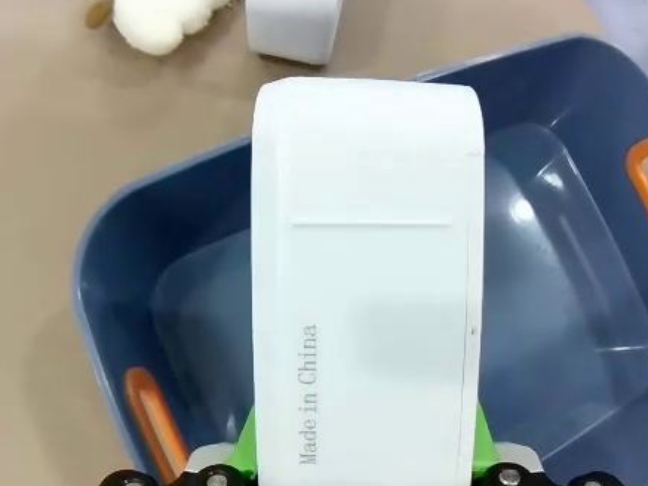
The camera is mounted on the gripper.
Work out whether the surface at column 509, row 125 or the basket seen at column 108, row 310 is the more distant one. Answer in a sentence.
It's the surface at column 509, row 125.
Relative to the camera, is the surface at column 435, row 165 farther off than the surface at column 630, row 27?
No
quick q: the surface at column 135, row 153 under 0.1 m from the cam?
No
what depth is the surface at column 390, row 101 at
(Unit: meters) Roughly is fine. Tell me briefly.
Roughly 0.10 m.
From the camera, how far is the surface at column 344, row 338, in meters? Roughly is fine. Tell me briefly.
Somewhere near 0.10 m.
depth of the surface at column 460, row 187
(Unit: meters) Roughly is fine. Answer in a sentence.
It's 0.10 m away.
